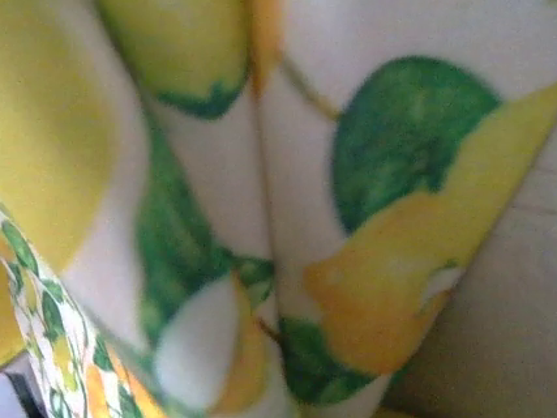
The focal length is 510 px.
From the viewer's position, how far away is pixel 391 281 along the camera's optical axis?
59mm

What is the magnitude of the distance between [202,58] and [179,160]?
0.010 metres

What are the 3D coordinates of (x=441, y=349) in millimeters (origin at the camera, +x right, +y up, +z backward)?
(24, -21, -74)

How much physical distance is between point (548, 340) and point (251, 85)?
4.5 cm

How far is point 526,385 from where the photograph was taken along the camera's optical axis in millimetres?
64

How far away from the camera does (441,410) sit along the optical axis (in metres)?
0.078

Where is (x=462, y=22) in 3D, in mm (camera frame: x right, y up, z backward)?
(17, 17, -48)

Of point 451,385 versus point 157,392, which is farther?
point 451,385

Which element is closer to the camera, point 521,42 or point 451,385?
point 521,42

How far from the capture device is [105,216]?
47 mm

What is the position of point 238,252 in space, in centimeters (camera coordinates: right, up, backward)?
(-0.4, -0.5, -5.7)

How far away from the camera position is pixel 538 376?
6.2 cm

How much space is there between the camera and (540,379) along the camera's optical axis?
0.203 ft

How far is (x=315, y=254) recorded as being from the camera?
58 millimetres

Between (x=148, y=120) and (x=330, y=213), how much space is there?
21mm

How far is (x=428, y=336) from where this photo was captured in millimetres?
75

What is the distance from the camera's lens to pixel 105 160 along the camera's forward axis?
1.85 inches

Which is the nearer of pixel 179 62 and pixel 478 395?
pixel 179 62

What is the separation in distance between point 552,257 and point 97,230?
0.157 ft
